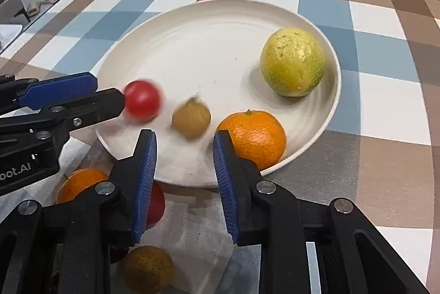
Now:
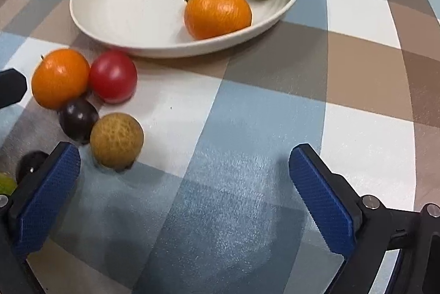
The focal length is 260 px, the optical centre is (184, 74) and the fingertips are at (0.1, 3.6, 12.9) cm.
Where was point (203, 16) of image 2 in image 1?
[235, 150]
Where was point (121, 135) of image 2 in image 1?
[153, 274]
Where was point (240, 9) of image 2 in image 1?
[274, 140]
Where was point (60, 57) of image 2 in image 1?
[86, 178]
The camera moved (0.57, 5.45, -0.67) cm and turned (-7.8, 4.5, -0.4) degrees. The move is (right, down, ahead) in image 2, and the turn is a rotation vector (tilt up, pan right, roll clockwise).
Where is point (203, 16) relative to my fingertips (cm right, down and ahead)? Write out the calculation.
In image 1: (235, 150)
Lens distortion: small
Corrected for the turn = (235, 150) rotated by (7.8, -4.5, 0.4) degrees = (212, 112)
Disparity in y = 112 − 16 = 96 px
Pixels from centre = 112 − 74 = 38 px
Depth = (focal length × move down − pixels from centre × move ahead) ÷ disparity = (260 × 5.45 − 38 × (-0.67)) ÷ 96 = (1417 − (-25.46)) ÷ 96 = 1442.46 ÷ 96 = 15.0 cm
Right of the camera = (x − centre x) × depth ÷ focal length = (203 − 184) × 15.0 ÷ 260 = 1.1 cm
Down from the camera = (y − centre y) × depth ÷ focal length = (16 − 74) × 15.0 ÷ 260 = -3.3 cm
Offset = (right, down, depth) − fingertips = (1.1, -3.3, 15.0) − (0.1, 3.6, 12.9) = (1.0, -6.9, 2.1) cm
Would closing now pinch that exact spot? no
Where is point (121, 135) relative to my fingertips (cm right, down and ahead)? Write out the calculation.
In image 1: (153, 274)
Lens distortion: too large to triangulate
Estimated depth ≈ 11.7 cm
Right of the camera ≈ -2.9 cm
Down from the camera ≈ 2.9 cm
Offset = (right, down, depth) − fingertips = (-2.9, 2.9, 11.7) − (0.1, 3.6, 12.9) = (-3.0, -0.7, -1.2) cm
Would closing now pinch that exact spot? maybe
